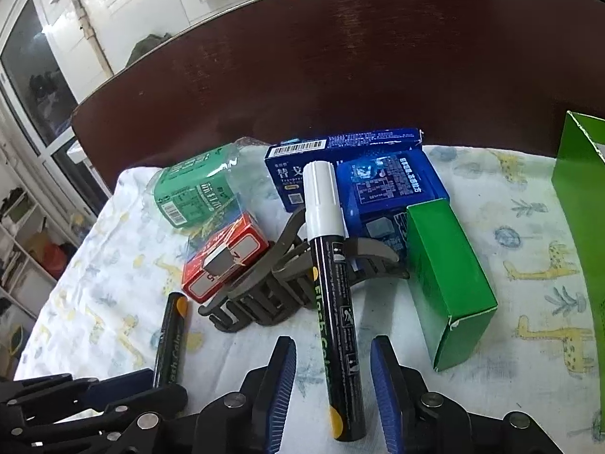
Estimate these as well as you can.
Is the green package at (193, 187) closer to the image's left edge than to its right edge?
Yes.
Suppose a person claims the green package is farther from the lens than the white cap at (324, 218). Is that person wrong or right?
Right.
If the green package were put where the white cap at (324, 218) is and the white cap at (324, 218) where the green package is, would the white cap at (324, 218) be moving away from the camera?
Yes.
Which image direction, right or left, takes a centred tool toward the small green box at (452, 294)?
Right.
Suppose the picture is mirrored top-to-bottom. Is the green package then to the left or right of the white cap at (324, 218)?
Left.
